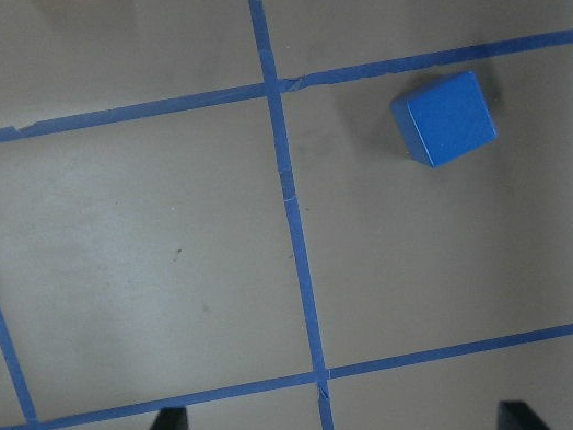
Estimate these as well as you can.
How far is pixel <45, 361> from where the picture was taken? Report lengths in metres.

The camera is separated from pixel <45, 361> by 0.417 m.

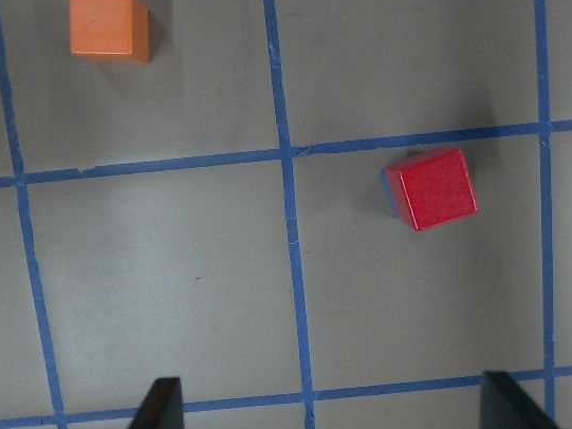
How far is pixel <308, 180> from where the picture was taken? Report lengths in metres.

The camera is separated from pixel <308, 180> by 0.452 m.

